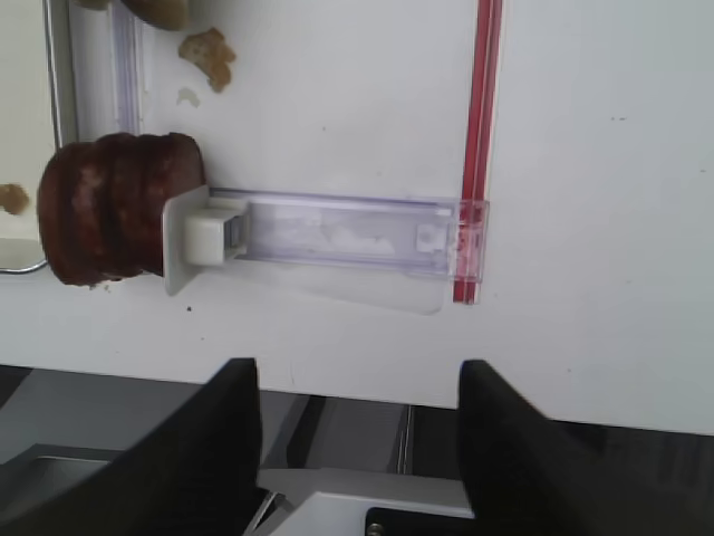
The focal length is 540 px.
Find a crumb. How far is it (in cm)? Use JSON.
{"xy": [206, 50], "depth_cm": 24.7}
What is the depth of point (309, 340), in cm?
27.6
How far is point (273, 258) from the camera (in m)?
0.27
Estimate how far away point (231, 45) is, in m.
0.25
